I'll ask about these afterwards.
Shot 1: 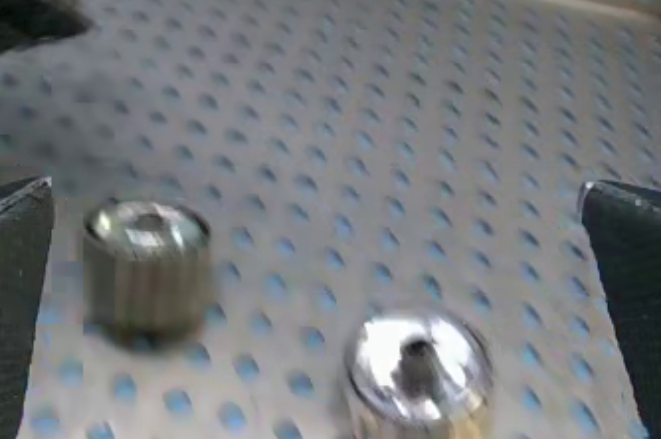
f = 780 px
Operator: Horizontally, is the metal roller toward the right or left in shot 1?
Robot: Left.
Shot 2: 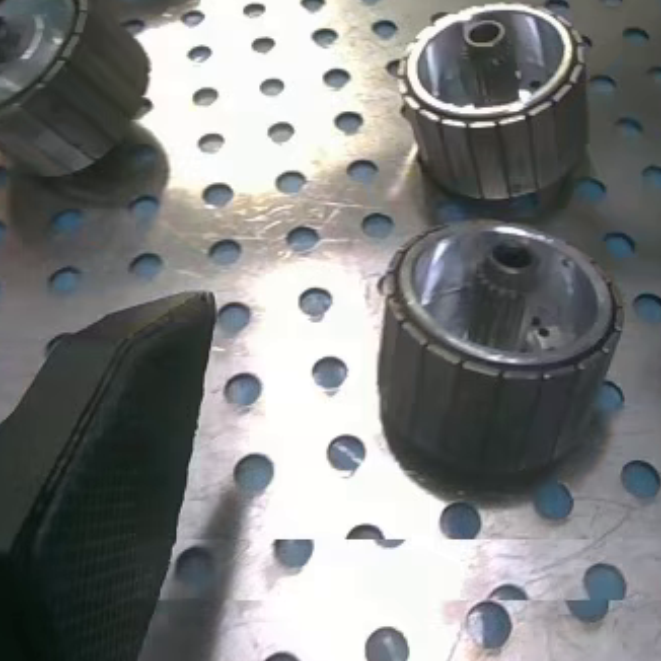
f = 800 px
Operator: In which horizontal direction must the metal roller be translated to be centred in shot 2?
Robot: Left.
